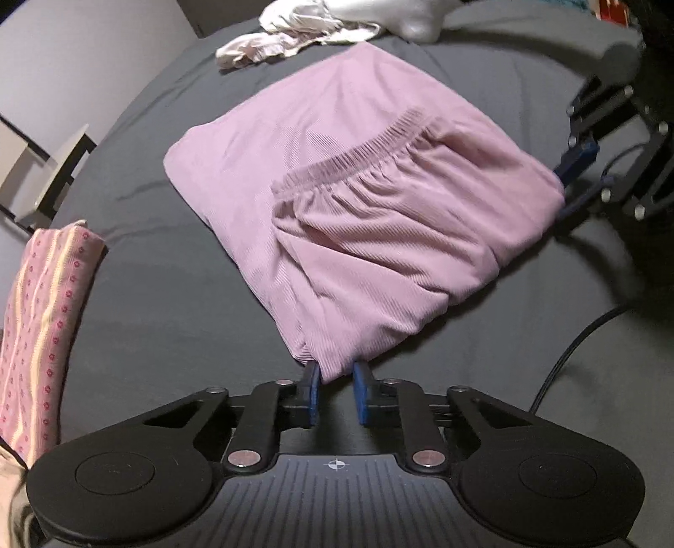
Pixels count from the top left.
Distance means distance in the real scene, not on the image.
The direct distance between the spot at (77,294) and the spot at (288,374) works out to 25.0 centimetres.
Between the spot at (77,294) and the spot at (528,369), the more distant from the lens is the spot at (77,294).
In this image, the depth of the spot at (159,98) is roughly 43.0 centimetres.
